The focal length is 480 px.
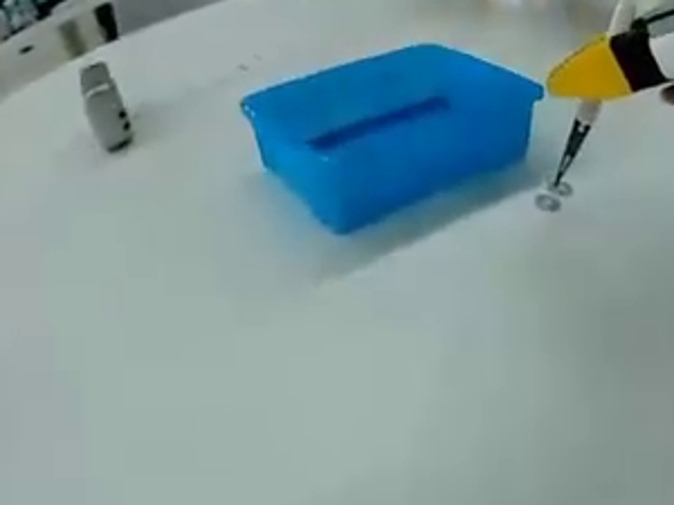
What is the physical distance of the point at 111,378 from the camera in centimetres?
21.6

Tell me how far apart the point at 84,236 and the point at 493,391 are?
29.3 centimetres

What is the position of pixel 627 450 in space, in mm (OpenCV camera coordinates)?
(120, 75, 154)

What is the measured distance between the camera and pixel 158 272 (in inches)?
10.64

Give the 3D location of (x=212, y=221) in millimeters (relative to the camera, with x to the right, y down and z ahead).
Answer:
(-80, -22, 299)

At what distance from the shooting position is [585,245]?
9.49 inches

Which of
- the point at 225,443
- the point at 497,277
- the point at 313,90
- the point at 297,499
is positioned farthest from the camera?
the point at 313,90

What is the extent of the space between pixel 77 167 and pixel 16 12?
204.43 inches

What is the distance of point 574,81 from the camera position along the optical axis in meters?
0.205

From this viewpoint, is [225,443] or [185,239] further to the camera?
[185,239]

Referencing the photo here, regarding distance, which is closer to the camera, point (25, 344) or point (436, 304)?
point (436, 304)

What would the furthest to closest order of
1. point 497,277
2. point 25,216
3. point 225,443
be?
1. point 25,216
2. point 497,277
3. point 225,443

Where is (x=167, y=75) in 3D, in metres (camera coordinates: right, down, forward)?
(-0.218, -0.240, 0.566)

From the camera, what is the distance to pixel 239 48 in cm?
59.6

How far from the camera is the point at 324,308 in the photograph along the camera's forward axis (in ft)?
0.759

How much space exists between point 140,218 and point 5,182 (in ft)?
0.879

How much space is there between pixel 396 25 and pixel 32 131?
1.669 feet

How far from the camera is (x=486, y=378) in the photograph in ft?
0.623

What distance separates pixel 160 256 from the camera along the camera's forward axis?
0.281 meters

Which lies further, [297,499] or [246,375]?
[246,375]

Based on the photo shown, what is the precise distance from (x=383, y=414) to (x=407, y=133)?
0.144m

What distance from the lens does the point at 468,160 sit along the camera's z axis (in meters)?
0.284

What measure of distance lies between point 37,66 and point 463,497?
268.5 cm
